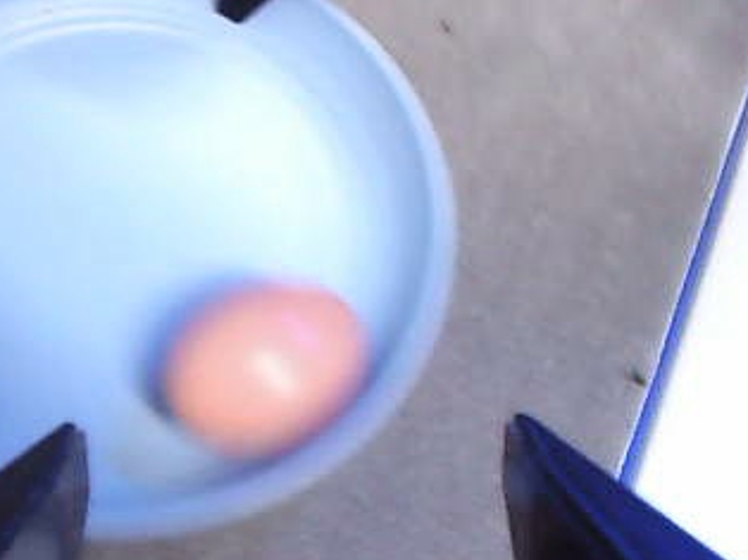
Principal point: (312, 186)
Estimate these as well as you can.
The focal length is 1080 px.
Give me the signed offset of the brownish-pink egg from the camera along each of the axes x right, y down, z forward, in mm. Answer: (-12, 50, 308)
